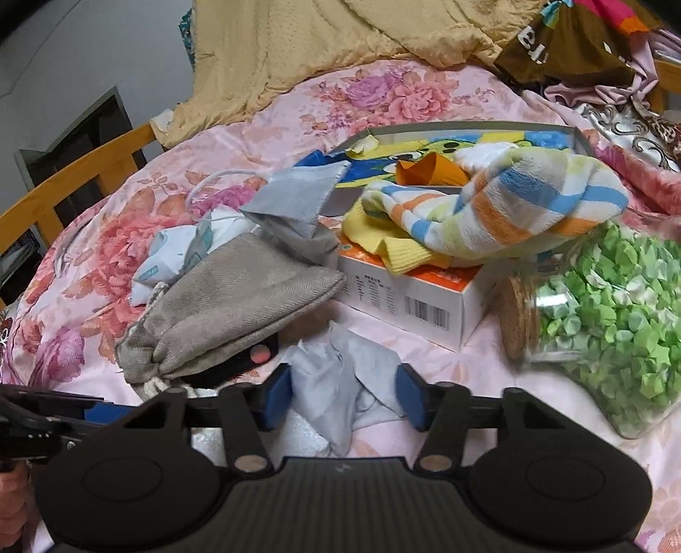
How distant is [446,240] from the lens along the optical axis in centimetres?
14.6

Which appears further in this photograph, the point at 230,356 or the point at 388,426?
the point at 230,356

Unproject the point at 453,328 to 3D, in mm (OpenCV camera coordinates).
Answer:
(60, 18, 166)

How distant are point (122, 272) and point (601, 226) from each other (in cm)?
40.1

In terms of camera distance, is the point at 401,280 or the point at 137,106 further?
the point at 137,106

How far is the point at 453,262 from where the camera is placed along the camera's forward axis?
0.16 metres

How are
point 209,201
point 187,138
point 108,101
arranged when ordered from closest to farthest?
point 209,201, point 187,138, point 108,101

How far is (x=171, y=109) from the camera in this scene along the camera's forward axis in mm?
664

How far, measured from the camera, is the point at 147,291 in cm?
22.6

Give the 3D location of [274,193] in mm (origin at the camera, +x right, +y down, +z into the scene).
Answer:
(-46, -68, 198)

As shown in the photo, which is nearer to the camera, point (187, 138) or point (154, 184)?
point (154, 184)

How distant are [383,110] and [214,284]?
0.55 metres

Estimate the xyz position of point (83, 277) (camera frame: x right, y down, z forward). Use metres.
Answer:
(-0.270, -0.019, 0.243)

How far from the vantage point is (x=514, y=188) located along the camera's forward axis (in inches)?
4.28

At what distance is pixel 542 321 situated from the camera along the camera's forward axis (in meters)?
0.13

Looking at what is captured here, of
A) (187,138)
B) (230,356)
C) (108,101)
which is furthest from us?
(108,101)

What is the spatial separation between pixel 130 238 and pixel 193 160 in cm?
20.3

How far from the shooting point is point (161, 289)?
8.02 inches

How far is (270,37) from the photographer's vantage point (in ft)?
2.20

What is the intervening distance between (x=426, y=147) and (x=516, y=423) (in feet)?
1.48

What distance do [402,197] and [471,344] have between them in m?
0.10

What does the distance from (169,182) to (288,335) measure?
13.24 inches

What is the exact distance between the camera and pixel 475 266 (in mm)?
159
